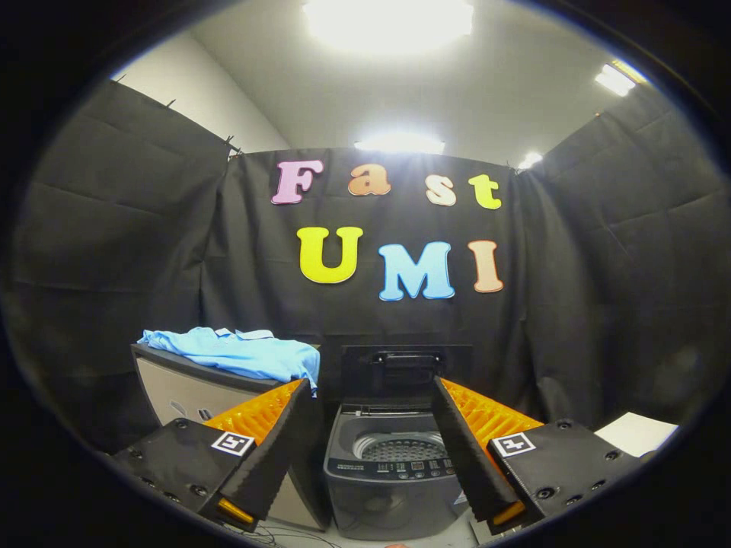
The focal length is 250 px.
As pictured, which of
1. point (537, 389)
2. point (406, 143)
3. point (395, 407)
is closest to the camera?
point (395, 407)

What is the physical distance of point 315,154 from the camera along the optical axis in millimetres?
1309

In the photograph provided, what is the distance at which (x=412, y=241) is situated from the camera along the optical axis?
120.1 cm

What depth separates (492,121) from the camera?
2.00 m

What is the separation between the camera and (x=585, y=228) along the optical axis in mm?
760

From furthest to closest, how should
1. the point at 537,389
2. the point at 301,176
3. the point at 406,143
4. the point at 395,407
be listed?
the point at 406,143
the point at 301,176
the point at 537,389
the point at 395,407

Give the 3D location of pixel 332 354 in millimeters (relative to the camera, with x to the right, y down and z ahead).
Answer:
(-159, 431, 1111)

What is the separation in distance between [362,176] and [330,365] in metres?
1.15

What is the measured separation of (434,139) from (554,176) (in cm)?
207.3

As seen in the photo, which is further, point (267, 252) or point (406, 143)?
point (406, 143)

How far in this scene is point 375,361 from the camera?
1.974 feet

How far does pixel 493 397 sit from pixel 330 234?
4.285 feet

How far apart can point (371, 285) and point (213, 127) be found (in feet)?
6.45

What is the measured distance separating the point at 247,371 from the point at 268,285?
0.84m

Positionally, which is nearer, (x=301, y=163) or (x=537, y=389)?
(x=537, y=389)

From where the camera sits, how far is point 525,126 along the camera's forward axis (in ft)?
6.23

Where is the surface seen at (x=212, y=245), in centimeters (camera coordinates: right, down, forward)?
(-76.0, -16.9, 106.3)

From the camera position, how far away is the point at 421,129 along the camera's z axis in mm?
2420

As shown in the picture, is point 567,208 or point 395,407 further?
point 567,208

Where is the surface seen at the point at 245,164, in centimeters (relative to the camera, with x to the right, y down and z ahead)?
(-70.4, -73.9, 120.1)

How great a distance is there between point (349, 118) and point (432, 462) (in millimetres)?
3206

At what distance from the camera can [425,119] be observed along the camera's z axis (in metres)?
2.22

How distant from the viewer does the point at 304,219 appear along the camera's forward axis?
4.065ft
